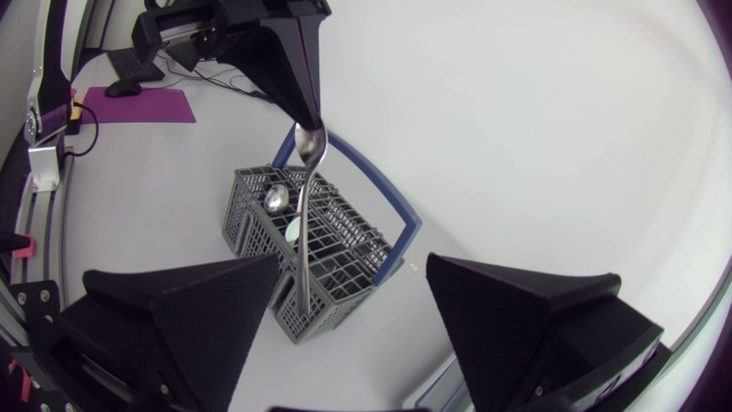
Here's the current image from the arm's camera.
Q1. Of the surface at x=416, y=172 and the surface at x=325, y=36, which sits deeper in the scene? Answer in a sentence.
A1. The surface at x=325, y=36 is further away.

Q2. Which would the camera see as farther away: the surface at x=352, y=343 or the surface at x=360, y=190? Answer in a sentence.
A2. That would be the surface at x=360, y=190.

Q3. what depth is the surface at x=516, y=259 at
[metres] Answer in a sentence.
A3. The camera is 0.652 metres from the surface at x=516, y=259.

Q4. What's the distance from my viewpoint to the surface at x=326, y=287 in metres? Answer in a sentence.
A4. I'd estimate 0.246 metres.

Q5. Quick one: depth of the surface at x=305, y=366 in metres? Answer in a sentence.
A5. I'd say 0.266 metres.

